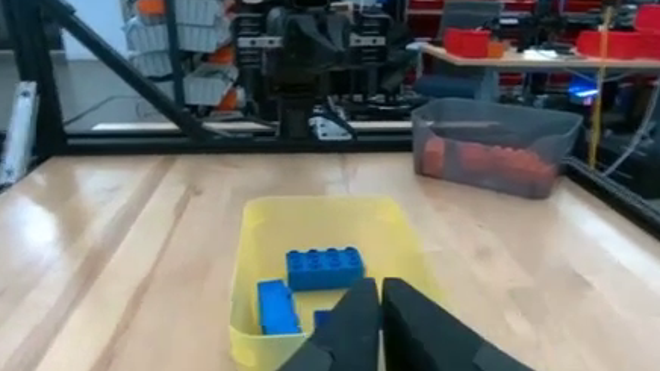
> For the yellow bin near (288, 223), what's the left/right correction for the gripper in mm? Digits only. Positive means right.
-45
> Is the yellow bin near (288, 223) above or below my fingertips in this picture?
above
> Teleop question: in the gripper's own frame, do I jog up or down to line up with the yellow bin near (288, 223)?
down
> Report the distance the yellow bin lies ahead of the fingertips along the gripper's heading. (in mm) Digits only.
287
